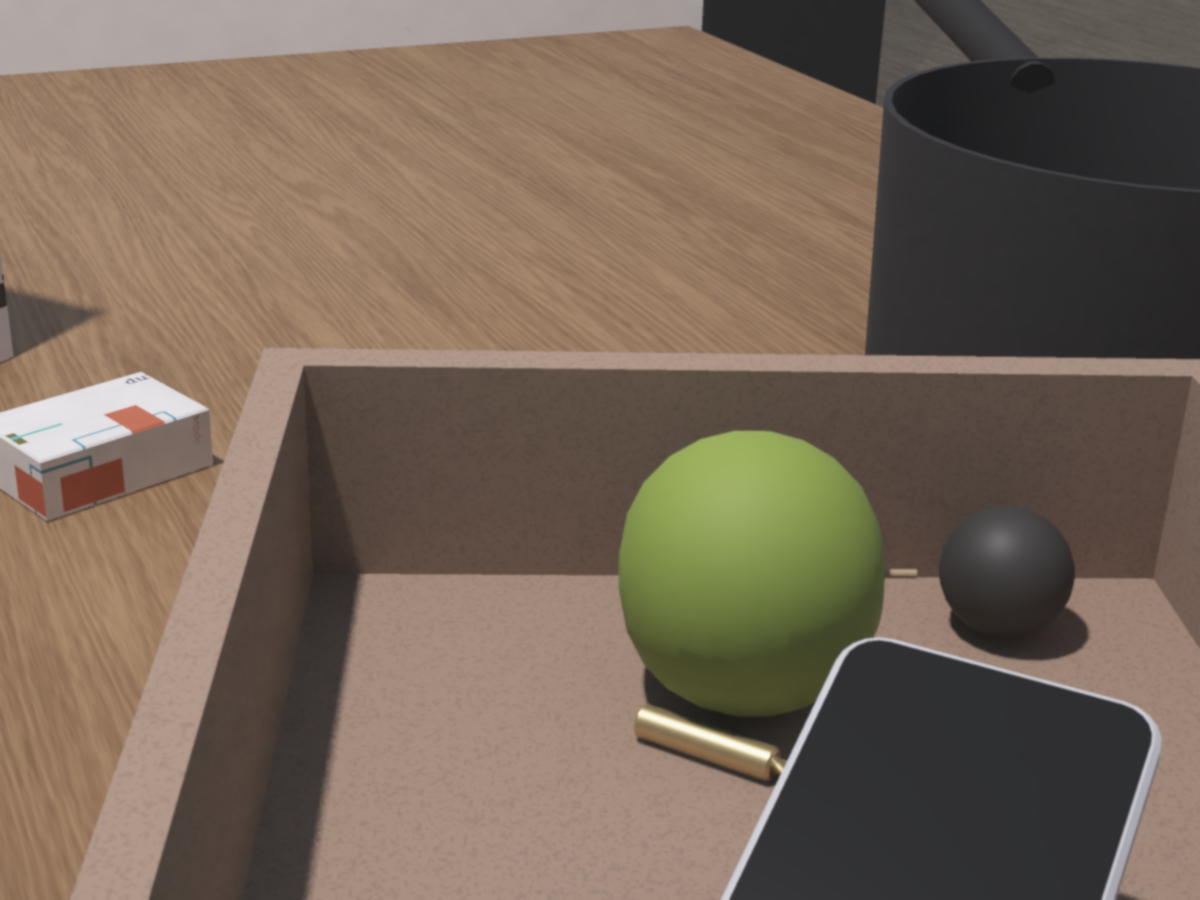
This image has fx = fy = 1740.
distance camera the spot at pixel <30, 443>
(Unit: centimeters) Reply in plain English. About 58.8 centimeters from the camera.
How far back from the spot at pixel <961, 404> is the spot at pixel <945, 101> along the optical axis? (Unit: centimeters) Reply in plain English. I'd say 20.1 centimeters.
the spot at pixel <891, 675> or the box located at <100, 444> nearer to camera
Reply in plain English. The spot at pixel <891, 675>, I think.
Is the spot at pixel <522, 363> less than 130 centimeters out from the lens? Yes.
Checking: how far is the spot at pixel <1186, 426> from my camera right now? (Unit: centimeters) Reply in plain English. It's roughly 54.2 centimeters from the lens.
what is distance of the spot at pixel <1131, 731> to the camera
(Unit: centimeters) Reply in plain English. Looks like 38.4 centimeters.
